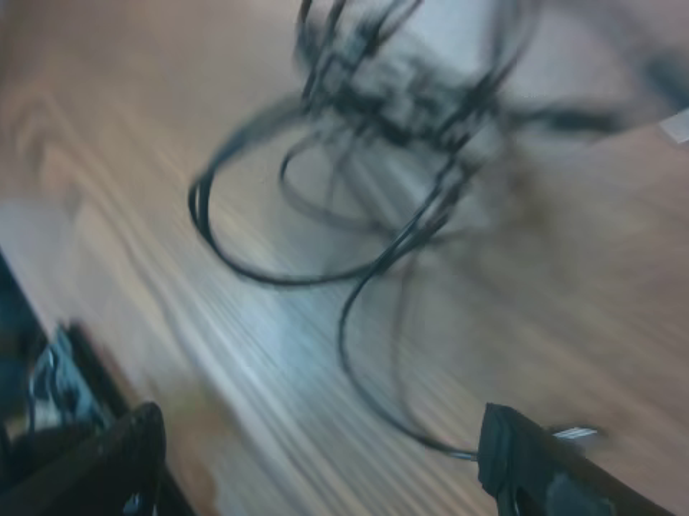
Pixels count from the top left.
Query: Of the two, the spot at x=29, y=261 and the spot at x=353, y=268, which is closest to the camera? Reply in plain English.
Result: The spot at x=353, y=268 is nearer.
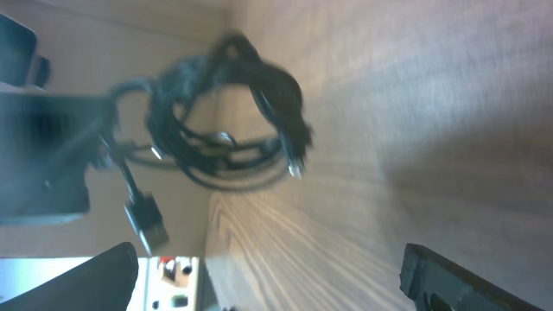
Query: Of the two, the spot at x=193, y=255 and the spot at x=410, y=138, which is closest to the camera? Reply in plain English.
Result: The spot at x=410, y=138 is nearer.
